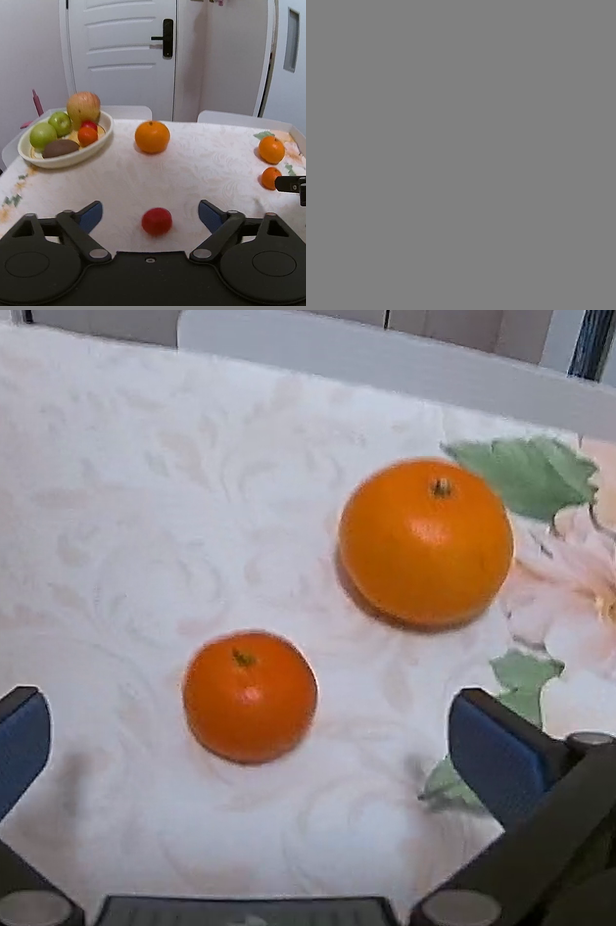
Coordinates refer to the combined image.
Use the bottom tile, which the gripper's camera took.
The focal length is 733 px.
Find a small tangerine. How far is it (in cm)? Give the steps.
Location: (249, 698)
Edges: (183, 701), (318, 694)
Apparent size = √((318 − 183)² + (701 − 694)²) = 135 px
True size ≈ 3.7 cm
Distance from the camera = focal length × true size ÷ apparent size = 733 × 3.7 ÷ 135 = 20.1 cm
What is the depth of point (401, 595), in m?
0.227
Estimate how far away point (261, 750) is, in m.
0.191
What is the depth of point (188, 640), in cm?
23.5
